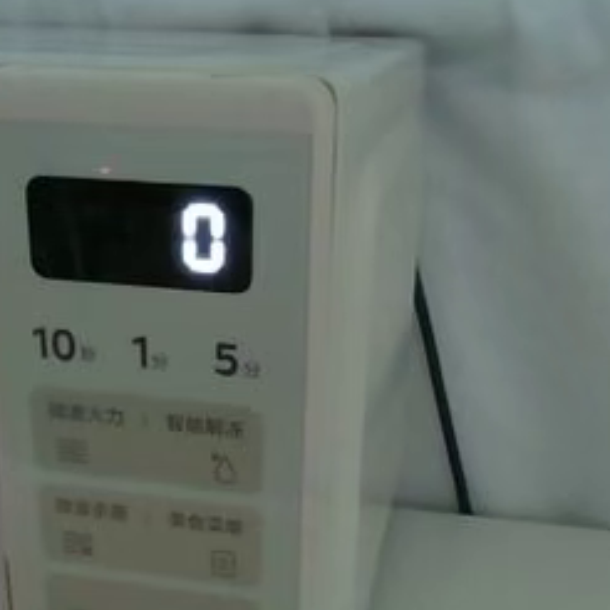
Find the true width of the display seen at x=117, y=234. Answer in mm.
roughly 23 mm
Depth estimate for the display seen at x=117, y=234, please. Answer in mm.
roughly 218 mm
What size is the display seen at x=117, y=234 along its longest edge in mm?
roughly 52 mm
